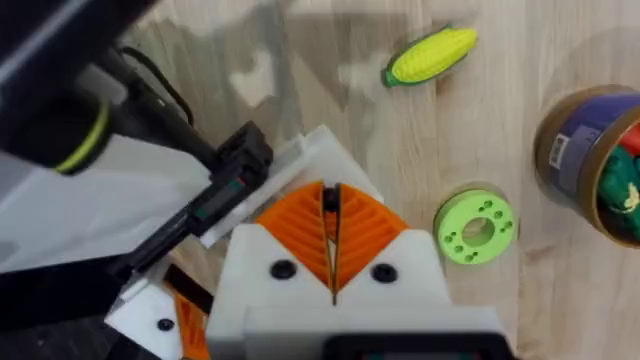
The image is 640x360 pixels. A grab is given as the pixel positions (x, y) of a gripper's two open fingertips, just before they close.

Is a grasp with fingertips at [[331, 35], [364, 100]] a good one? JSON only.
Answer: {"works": false, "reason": "misses"}

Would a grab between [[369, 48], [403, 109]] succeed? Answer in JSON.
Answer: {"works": false, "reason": "slips"}

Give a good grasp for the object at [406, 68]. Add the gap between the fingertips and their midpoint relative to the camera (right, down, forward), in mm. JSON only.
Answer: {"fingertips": [[414, 28], [437, 83]], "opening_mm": 57, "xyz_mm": [96, -112, 348]}

